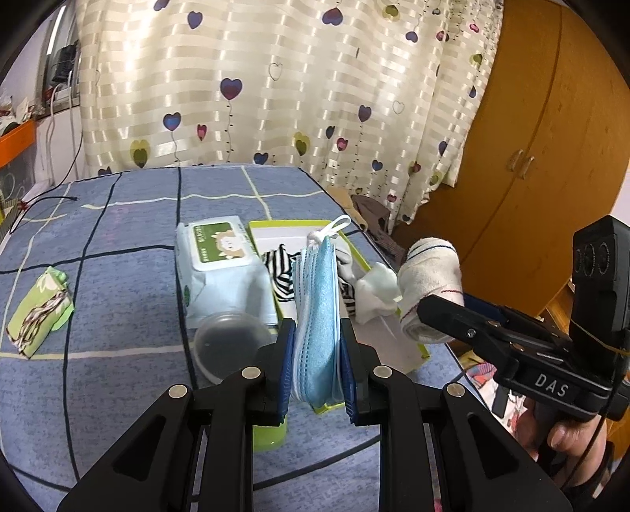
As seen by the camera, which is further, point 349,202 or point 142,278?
point 349,202

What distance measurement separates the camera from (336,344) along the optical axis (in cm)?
10.2

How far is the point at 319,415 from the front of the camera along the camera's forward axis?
20.9cm

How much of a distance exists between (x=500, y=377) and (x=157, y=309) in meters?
0.313

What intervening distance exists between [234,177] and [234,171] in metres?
0.034

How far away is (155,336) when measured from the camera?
0.216m

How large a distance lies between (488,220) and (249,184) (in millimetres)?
871

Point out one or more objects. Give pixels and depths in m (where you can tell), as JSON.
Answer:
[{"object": "wipes pack", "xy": [221, 268], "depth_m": 0.224}, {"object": "clear dome lid", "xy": [230, 347]}, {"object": "bed", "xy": [117, 275], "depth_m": 0.247}, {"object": "small green printed cloth", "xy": [39, 310]}]

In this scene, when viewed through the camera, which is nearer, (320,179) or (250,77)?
(250,77)

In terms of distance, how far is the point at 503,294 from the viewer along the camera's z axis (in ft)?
2.433

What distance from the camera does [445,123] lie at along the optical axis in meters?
0.709

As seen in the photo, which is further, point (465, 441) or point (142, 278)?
point (142, 278)

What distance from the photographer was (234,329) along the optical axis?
199mm

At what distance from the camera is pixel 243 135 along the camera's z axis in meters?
0.597

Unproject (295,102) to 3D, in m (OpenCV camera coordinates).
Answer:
(-0.052, -0.463, 0.584)

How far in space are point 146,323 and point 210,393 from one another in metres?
0.217

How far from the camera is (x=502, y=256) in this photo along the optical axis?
2.392 feet

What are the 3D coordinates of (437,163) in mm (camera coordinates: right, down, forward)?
(496, -402, 813)
